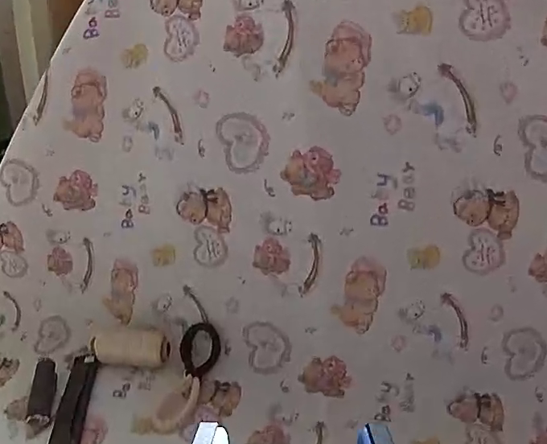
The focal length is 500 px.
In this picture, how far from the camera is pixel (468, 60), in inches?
9 in

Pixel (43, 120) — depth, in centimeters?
30 cm

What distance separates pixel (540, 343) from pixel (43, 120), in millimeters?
352 mm

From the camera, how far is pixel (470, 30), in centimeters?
22 cm

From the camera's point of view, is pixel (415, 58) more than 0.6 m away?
No

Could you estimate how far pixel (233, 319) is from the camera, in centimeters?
32 cm

